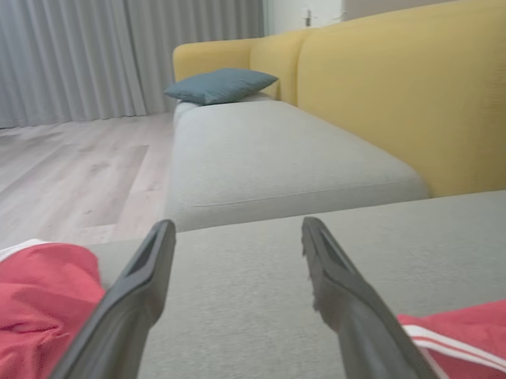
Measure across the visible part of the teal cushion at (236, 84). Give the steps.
Actual size ≈ 64.2 cm
Edges: (165, 93), (277, 80)
Apparent size = √((277 − 165)² + (93 − 80)²) = 113 px
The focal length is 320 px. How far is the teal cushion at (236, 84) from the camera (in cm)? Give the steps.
Depth = focal length × actual size ÷ apparent size = 320 × 64.2 ÷ 113 = 181.8 cm
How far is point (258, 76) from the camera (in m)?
1.777
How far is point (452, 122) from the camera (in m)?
0.646
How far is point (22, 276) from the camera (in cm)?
29.2
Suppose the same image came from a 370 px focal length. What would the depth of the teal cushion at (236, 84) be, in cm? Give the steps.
Depth = focal length × actual size ÷ apparent size = 370 × 64.2 ÷ 113 = 210.2 cm
